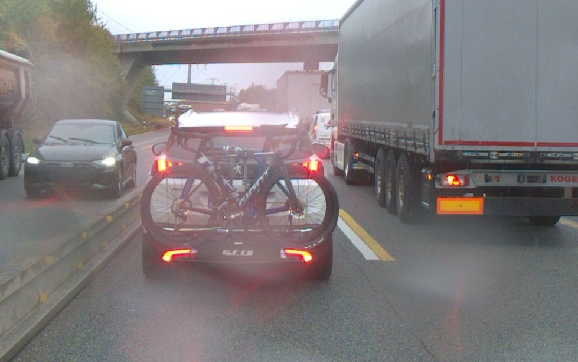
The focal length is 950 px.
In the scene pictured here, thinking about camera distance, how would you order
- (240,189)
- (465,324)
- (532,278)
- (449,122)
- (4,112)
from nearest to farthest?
1. (465,324)
2. (240,189)
3. (532,278)
4. (449,122)
5. (4,112)

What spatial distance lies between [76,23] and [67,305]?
69677mm

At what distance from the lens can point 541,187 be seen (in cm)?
1425

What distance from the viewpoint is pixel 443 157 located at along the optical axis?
11.6 metres

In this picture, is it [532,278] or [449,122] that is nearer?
[532,278]

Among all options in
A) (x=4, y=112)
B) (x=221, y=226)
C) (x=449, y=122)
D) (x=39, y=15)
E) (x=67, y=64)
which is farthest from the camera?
(x=67, y=64)

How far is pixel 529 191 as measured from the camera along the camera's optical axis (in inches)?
560

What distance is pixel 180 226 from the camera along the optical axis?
7.79 metres

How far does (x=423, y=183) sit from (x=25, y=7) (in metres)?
52.7

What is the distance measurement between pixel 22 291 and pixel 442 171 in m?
6.22

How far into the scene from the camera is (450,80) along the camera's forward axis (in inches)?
454

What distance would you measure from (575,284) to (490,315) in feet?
6.03

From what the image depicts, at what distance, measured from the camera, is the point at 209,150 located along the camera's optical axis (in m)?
7.94

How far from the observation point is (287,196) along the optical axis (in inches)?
333

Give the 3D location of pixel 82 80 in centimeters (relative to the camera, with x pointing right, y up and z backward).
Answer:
(-1522, 703, -6974)

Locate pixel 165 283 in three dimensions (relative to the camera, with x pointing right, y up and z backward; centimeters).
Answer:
(-100, -78, -778)

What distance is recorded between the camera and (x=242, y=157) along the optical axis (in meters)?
8.03

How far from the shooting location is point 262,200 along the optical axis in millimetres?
8289

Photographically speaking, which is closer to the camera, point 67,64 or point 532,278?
point 532,278

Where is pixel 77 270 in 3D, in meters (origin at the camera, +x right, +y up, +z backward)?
(-1.80, -0.72, -8.15)

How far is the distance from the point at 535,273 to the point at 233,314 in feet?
11.8

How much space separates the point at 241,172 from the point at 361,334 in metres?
1.77

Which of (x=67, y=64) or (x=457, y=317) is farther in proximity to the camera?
(x=67, y=64)
